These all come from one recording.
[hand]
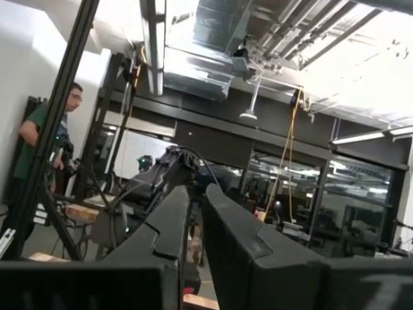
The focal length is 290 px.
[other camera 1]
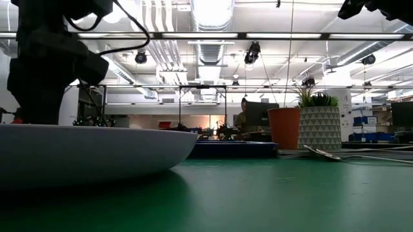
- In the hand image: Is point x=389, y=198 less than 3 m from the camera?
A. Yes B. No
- B
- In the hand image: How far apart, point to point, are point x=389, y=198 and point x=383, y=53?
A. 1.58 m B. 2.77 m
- B
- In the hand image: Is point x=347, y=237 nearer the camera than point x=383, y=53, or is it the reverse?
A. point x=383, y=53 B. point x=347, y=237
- A
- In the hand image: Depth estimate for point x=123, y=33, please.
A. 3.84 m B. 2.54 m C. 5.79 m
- A
